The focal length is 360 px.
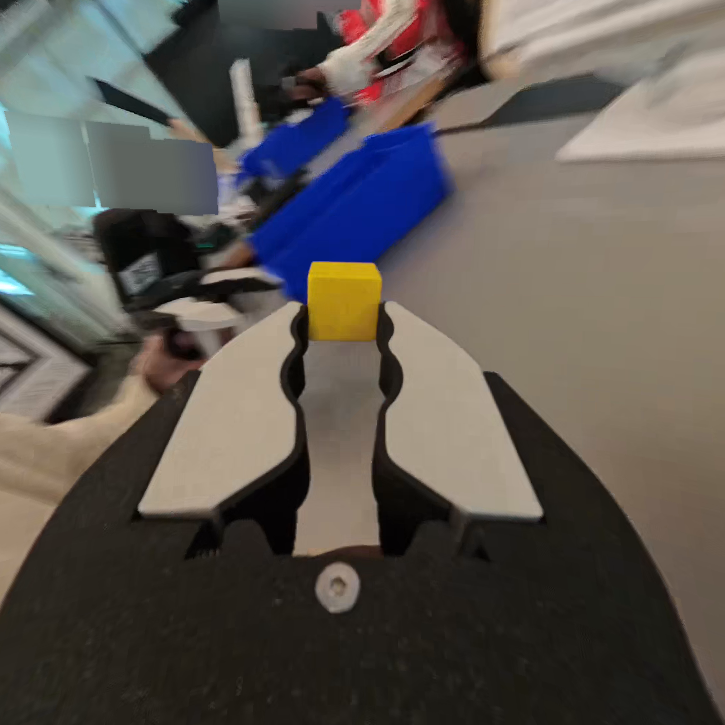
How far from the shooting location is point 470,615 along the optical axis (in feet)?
0.17

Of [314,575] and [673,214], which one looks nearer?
[314,575]

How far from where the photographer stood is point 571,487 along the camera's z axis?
7.1cm

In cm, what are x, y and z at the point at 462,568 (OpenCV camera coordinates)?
(1.4, 2.8, 5.5)

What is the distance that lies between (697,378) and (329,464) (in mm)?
262

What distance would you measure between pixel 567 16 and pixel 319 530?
0.48 m

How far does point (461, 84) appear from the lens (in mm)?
1180

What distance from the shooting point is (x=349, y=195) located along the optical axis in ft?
1.50

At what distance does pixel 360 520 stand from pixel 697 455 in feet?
0.67

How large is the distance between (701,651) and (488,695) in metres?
0.19

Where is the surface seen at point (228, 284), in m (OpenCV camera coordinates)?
(-0.133, -0.077, 0.344)

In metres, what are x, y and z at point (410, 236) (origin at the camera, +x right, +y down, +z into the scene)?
(0.067, -0.185, 0.522)

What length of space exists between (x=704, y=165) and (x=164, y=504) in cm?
45.5

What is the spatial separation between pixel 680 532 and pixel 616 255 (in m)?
0.21

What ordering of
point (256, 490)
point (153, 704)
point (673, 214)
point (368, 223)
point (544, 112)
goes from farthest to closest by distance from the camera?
point (544, 112) > point (368, 223) > point (673, 214) > point (256, 490) > point (153, 704)

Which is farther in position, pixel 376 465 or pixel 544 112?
pixel 544 112

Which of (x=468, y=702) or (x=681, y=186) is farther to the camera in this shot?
(x=681, y=186)

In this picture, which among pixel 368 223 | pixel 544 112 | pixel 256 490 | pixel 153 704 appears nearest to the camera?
pixel 153 704

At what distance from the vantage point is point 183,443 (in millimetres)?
74

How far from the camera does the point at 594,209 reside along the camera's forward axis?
0.35 metres

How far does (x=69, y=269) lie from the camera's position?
3.80m

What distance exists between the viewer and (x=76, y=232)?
2.47 meters

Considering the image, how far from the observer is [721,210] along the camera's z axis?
281mm
